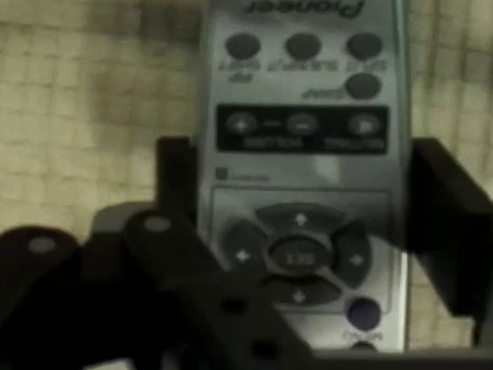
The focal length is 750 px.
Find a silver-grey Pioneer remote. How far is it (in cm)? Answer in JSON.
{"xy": [302, 132], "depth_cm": 15.3}
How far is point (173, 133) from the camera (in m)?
0.17
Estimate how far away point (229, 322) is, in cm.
9.3
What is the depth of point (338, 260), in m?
0.16
